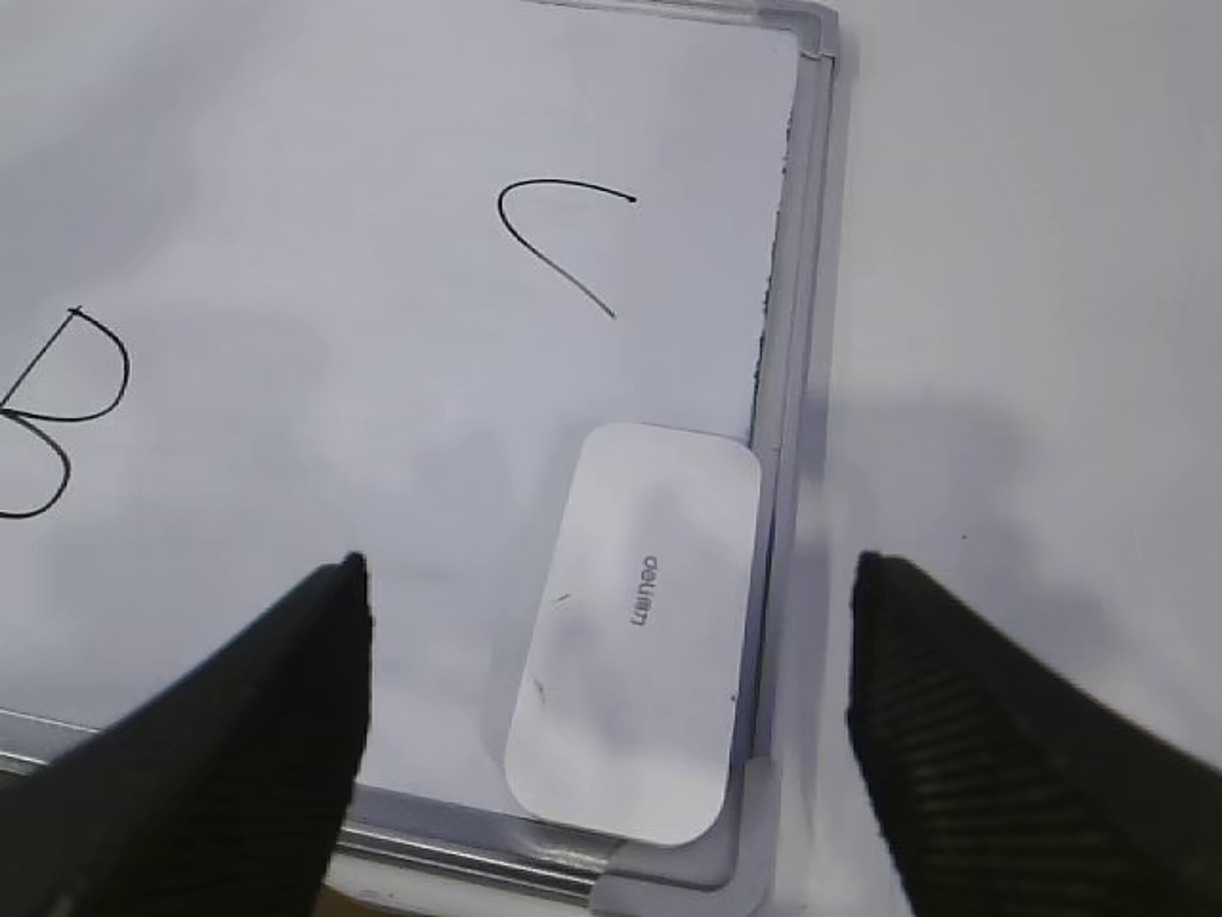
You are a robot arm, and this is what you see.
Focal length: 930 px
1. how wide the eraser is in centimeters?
6.3
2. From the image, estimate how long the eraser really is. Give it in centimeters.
13.0
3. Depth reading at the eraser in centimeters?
27.3
